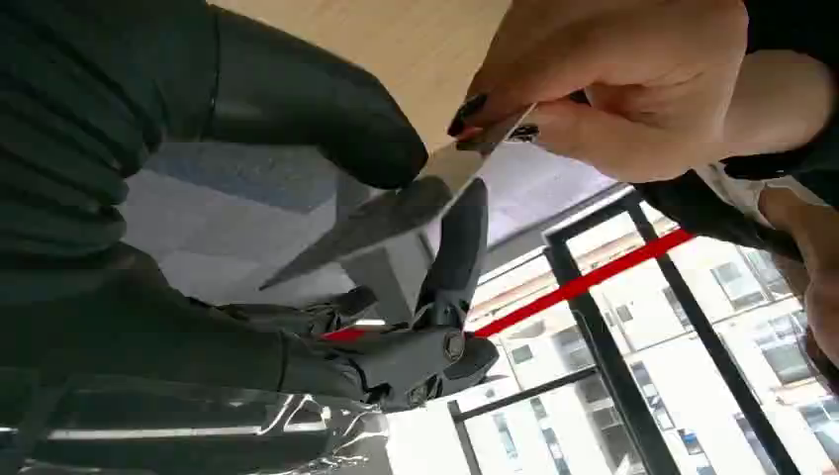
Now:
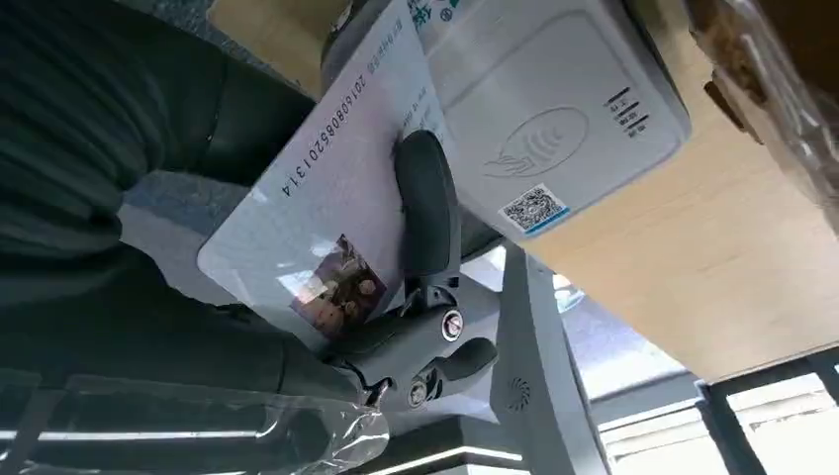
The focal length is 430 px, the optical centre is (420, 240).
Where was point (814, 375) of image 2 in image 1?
[626, 214]
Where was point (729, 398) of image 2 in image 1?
[568, 243]
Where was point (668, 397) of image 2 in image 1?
[521, 249]
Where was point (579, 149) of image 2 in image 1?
out of view
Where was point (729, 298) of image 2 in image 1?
[372, 49]
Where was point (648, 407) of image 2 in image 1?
[506, 260]
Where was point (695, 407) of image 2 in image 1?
[543, 254]
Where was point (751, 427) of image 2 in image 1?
[583, 262]
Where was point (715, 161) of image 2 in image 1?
out of view
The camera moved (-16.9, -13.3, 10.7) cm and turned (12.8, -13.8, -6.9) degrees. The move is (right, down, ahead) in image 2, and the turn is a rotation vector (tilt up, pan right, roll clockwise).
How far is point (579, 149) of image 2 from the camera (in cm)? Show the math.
In image 1: out of view, so can't triangulate
Depth by eye ≈ 15.4 cm
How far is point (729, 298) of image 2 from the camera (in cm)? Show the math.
In image 1: (372, 49)
Lens distortion: small
With the camera's turn undone = (372, 49) rotated by (-12.8, 13.8, 6.9) degrees = (492, 156)
Parallax in x = 492 - 729 = -237 px
Pixels from centre = 492 - 420 = 72 px
Depth = (focal length × move right - pixels from centre × move ahead) / parallax = (430 × (-16.9) - 72 × 10.7) / (-237) = (-7267 - 770.4) / (-237) = -8037.4 / (-237) = 33.9 cm
